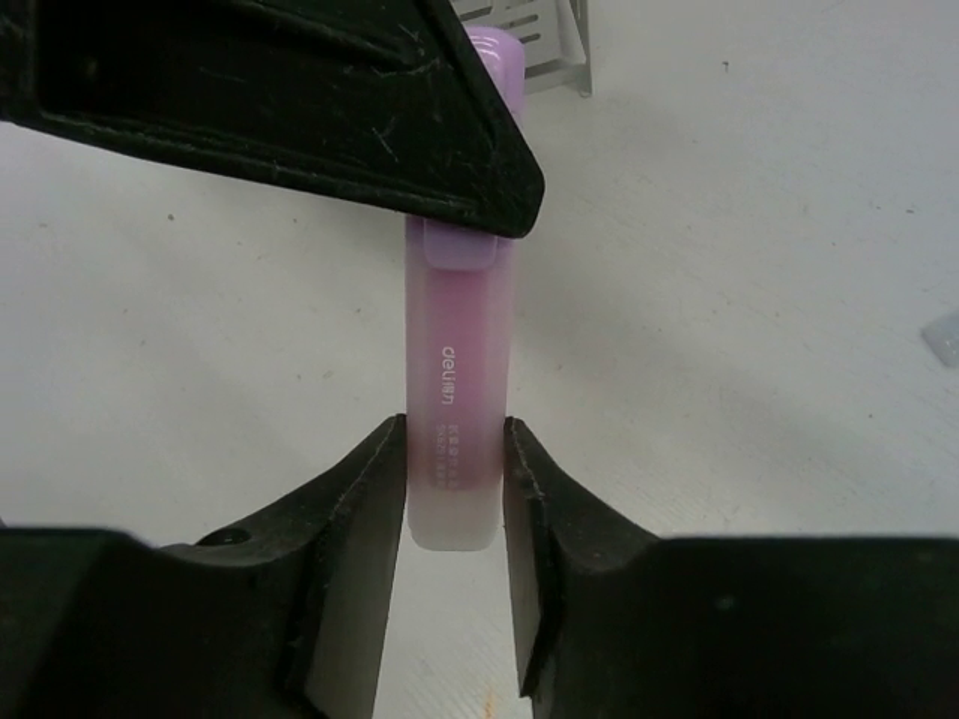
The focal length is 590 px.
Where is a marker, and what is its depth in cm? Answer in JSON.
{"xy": [457, 268], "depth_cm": 12.8}
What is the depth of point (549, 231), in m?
0.365
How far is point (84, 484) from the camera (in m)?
0.361
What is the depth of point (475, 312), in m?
0.133
